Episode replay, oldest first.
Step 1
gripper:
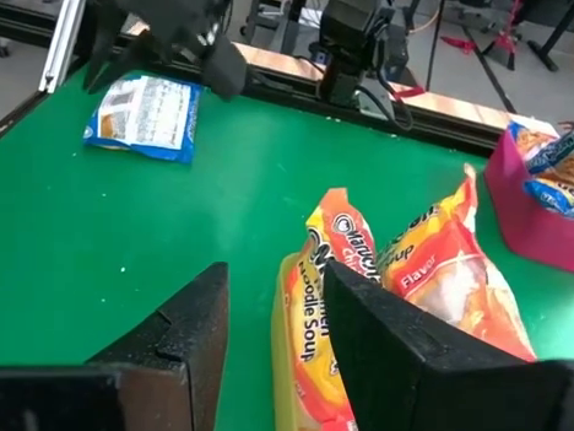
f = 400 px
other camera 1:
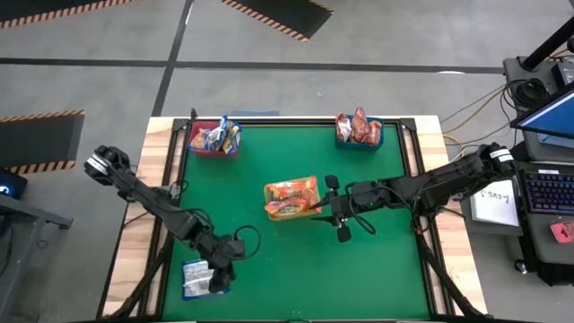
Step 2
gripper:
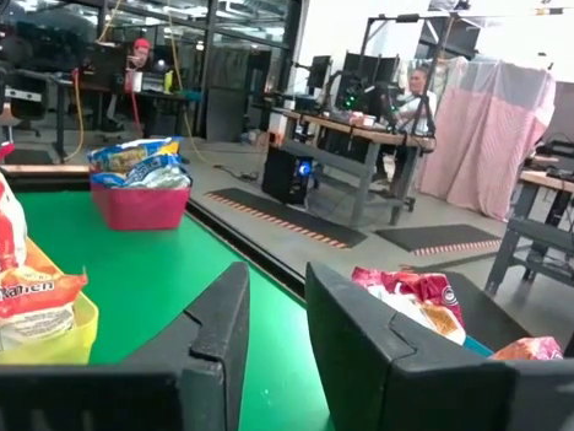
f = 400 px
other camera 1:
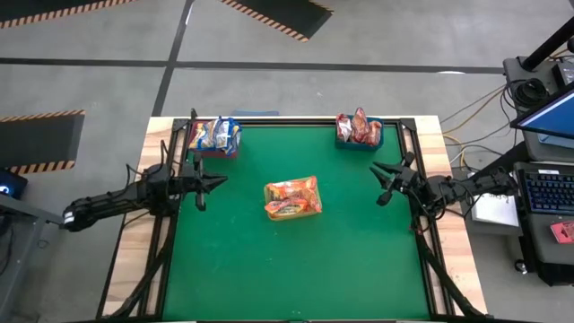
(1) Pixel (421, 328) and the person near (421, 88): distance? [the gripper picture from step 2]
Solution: 409.6 cm
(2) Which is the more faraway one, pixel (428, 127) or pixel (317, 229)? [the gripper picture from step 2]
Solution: Pixel (428, 127)
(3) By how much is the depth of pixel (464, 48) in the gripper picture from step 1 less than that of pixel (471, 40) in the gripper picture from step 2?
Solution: 89.2 cm
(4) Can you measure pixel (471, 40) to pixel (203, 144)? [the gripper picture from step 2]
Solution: 329.8 cm
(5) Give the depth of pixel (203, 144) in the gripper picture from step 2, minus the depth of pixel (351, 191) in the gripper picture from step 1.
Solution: 446.4 cm
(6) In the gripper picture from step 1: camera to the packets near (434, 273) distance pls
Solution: 20.0 cm
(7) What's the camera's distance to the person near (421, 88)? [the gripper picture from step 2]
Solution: 379.8 cm
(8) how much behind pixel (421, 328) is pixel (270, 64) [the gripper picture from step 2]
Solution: 509.8 cm
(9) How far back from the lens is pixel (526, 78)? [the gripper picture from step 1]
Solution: 351.7 cm
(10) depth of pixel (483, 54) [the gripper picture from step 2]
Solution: 465.6 cm
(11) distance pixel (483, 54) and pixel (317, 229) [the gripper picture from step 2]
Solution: 313.1 cm
